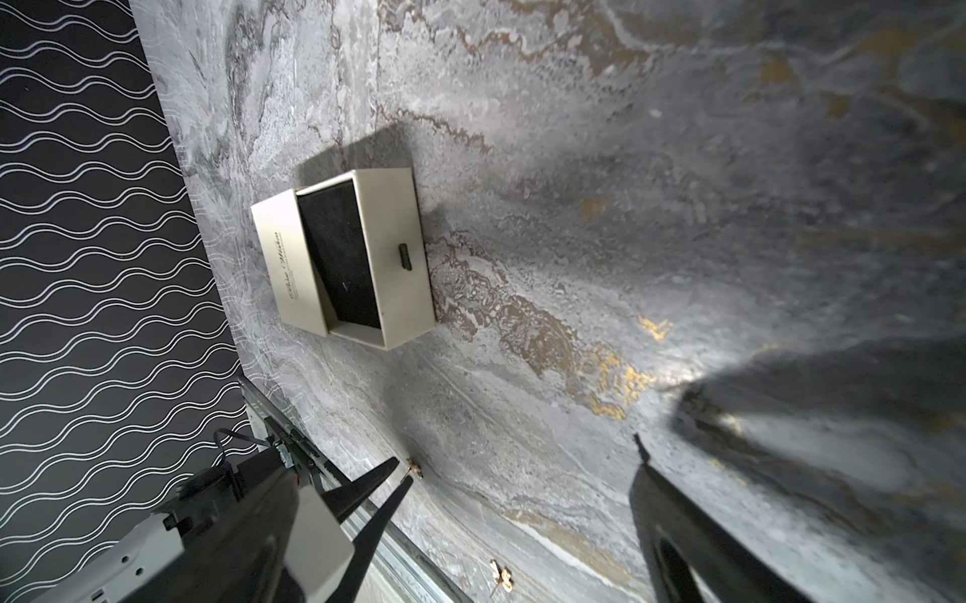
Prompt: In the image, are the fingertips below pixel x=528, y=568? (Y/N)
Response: N.

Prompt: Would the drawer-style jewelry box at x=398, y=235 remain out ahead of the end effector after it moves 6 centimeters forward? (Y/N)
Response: Y.

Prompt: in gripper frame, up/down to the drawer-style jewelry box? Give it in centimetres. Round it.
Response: 4 centimeters up.

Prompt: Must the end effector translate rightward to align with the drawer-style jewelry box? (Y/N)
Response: N.

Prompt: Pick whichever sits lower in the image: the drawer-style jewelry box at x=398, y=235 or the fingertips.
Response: The fingertips.

